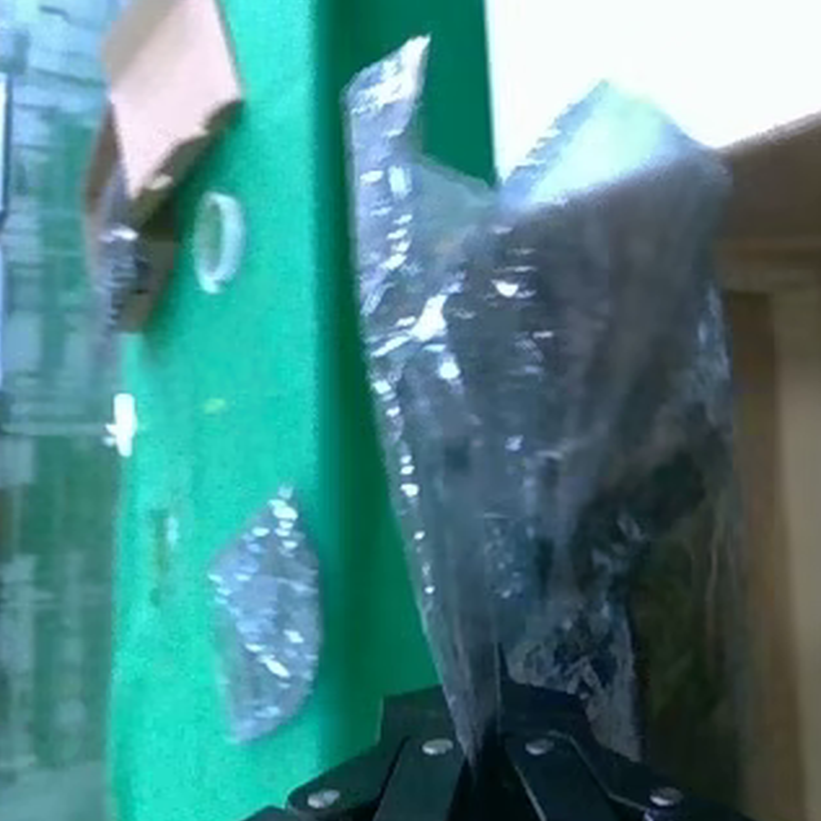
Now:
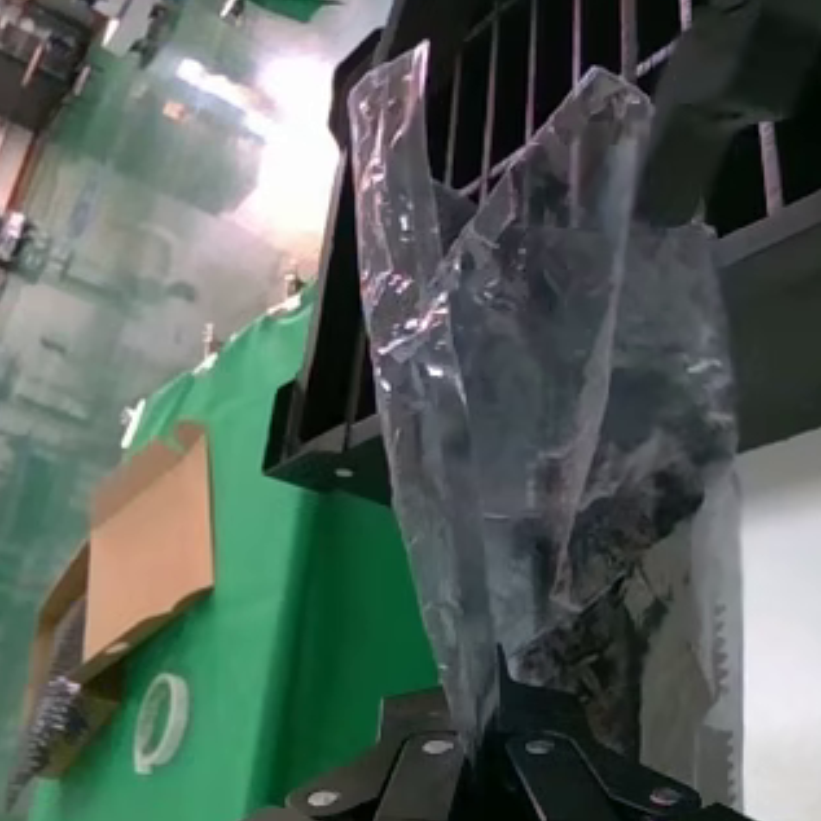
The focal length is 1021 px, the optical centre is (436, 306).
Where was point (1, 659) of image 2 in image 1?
[87, 308]
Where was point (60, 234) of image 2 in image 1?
out of view
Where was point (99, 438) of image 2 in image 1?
hidden
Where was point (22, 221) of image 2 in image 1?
out of view
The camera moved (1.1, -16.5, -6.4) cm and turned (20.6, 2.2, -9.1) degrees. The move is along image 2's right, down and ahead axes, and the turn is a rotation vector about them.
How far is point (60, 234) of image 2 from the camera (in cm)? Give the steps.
Match in image 1: out of view, so can't triangulate
Depth by eye ≈ 663.5 cm
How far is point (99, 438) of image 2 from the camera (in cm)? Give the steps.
Match in image 1: hidden, so can't triangulate
Depth by eye ≈ 431.2 cm
